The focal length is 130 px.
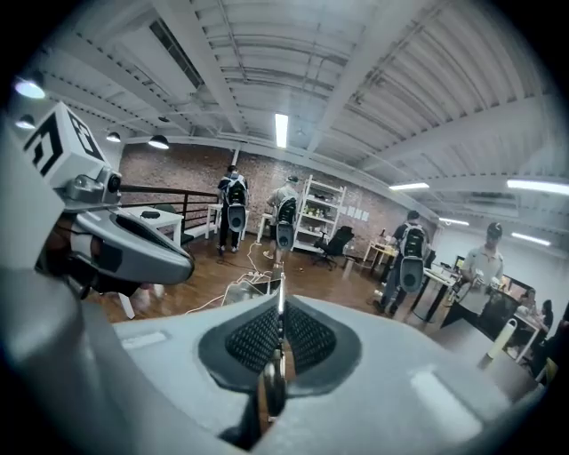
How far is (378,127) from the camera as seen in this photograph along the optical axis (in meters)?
1.83

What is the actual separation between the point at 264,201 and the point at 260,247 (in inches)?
55.77

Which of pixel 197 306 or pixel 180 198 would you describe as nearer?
pixel 197 306

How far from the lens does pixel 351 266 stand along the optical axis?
10.176 ft

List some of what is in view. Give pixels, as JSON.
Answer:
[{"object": "clip", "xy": [280, 313]}]

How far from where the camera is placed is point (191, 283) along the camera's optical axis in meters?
1.35

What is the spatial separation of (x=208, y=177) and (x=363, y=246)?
5.51 metres

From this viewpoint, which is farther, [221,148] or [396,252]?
[221,148]

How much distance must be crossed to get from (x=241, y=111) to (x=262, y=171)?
1.68m

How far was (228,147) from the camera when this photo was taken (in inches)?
134.62

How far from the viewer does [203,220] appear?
3392 millimetres

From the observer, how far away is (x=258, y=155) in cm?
358.4

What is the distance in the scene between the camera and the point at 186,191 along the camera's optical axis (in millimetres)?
2092

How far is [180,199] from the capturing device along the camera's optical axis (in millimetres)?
3671

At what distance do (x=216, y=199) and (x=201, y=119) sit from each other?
7.920 feet

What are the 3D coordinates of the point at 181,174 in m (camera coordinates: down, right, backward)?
(-1.779, -3.359, -3.506)

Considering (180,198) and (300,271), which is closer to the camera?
(300,271)

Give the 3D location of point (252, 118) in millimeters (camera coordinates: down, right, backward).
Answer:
(-2682, -808, -2650)
